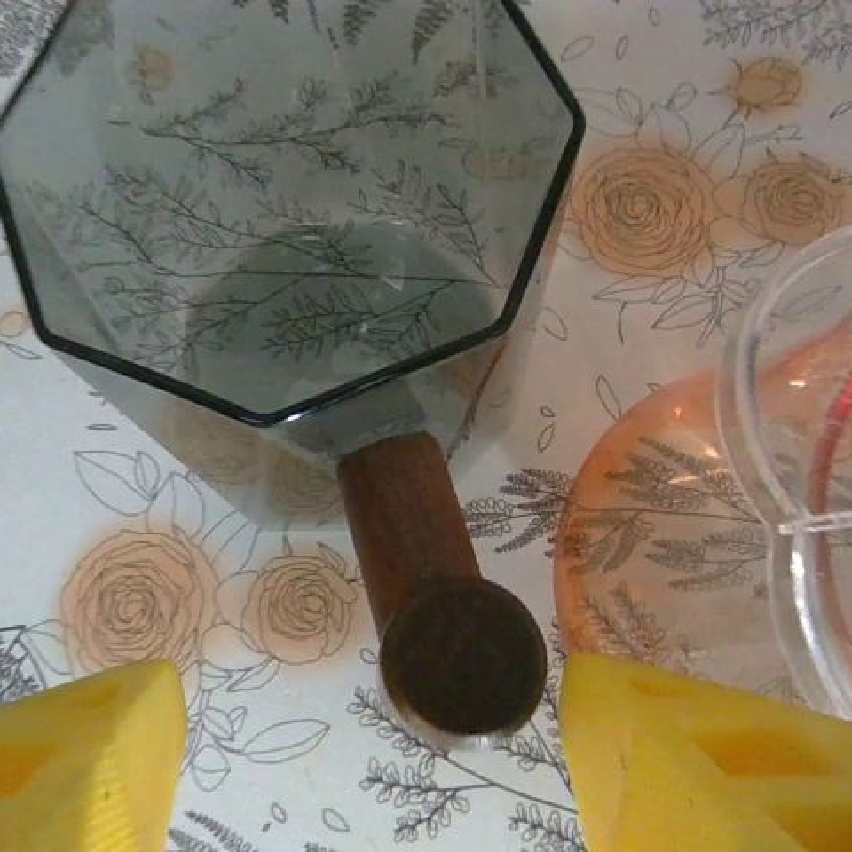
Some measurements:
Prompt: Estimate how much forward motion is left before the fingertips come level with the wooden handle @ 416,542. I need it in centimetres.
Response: 0.6 centimetres from the fingertips.

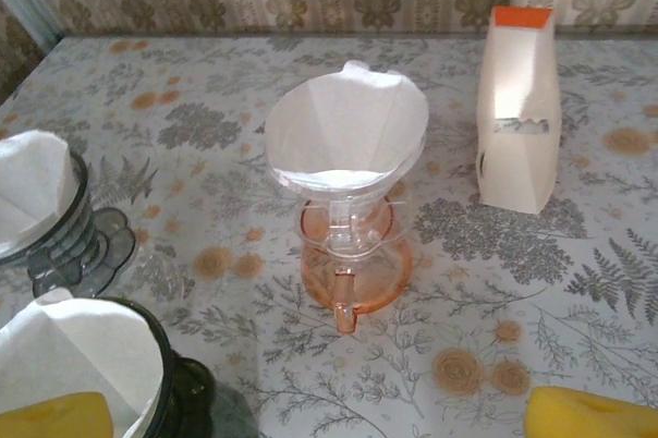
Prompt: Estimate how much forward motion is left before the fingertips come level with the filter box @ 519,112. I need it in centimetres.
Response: 29.6 centimetres from the fingertips.

